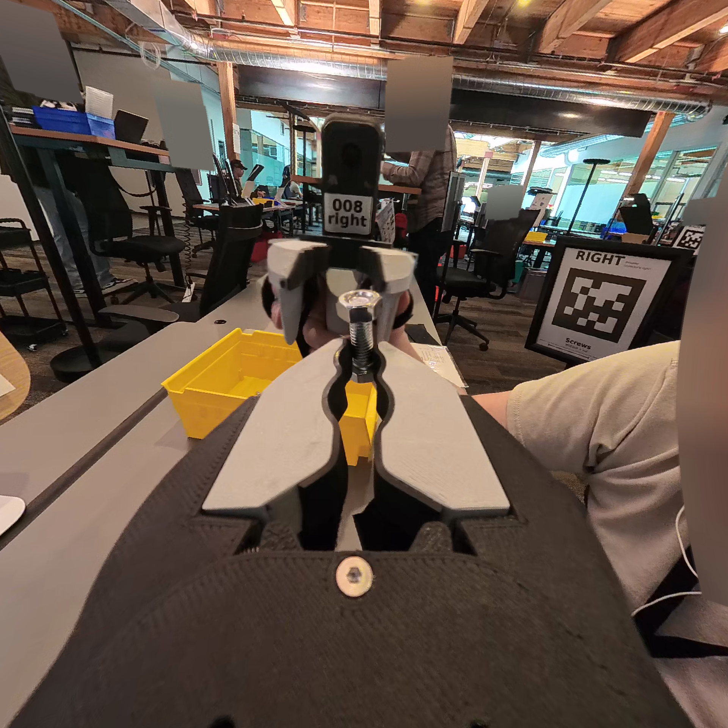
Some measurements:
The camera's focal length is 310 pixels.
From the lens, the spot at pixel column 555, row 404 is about 35cm away.
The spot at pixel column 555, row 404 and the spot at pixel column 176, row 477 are 38cm apart.
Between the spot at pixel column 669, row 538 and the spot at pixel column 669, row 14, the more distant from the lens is the spot at pixel column 669, row 14.
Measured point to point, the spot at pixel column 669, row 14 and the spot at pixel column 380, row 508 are 671cm apart.
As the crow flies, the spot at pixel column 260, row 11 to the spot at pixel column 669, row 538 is 702cm.
